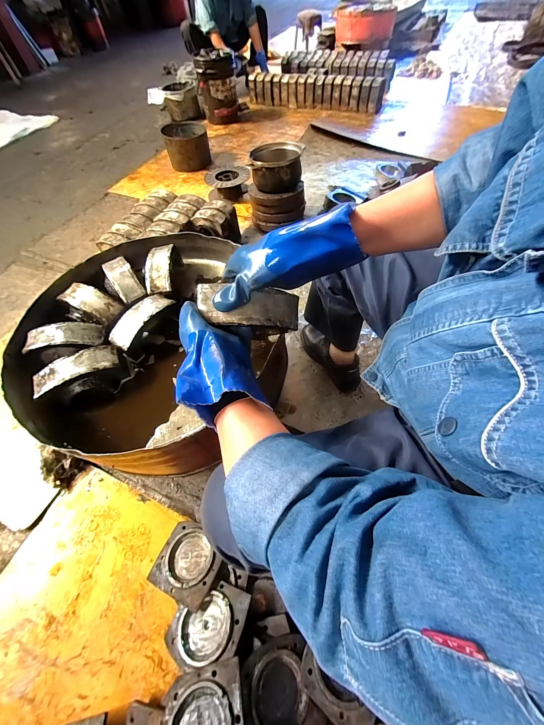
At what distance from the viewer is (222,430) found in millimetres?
288

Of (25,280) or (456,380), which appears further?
(25,280)

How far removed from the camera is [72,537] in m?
0.767

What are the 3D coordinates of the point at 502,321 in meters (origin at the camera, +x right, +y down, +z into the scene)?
(0.162, -0.029, 0.190)

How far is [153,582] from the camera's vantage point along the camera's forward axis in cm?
67.5

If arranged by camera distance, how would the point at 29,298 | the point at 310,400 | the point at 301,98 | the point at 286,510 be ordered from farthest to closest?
the point at 301,98, the point at 29,298, the point at 310,400, the point at 286,510

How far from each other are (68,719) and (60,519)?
418 millimetres

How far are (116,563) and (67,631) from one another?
16.9 cm

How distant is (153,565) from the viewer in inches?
27.63

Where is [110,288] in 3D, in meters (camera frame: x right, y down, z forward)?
(-0.403, -0.184, 0.674)

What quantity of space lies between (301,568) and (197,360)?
0.752 feet

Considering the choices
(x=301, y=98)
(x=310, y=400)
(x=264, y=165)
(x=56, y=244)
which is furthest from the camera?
(x=301, y=98)

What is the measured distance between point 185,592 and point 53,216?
2083 mm

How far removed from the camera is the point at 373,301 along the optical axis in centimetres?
55.5

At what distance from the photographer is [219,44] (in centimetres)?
183.0

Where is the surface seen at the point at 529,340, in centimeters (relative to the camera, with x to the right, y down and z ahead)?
(16.4, -1.4, 17.2)

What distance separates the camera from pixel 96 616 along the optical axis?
0.686 m

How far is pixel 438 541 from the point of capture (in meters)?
0.141

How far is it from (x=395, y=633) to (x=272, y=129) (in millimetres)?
2601

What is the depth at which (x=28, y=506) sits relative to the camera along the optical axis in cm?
80.1

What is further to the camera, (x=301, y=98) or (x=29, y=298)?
(x=301, y=98)

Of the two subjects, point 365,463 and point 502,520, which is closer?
point 502,520

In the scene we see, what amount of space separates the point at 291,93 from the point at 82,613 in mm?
3093
